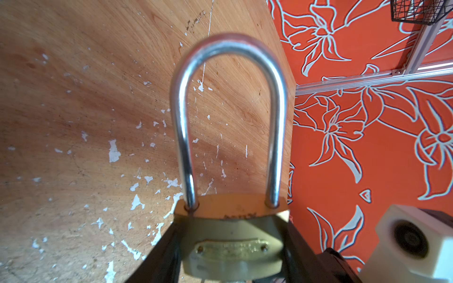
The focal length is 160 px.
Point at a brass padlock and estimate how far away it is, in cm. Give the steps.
Position in the image: (252, 247)
Endpoints: (178, 158), (282, 156)
Apparent size = sqrt((282 - 178)**2 + (158 - 156)**2) = 104 px
Actual size ~ 4.7 cm
Depth = focal length * actual size / apparent size = 160 * 4.7 / 104 = 7.2 cm
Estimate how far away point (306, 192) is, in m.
0.668
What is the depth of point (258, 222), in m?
0.075
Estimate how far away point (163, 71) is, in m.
0.190
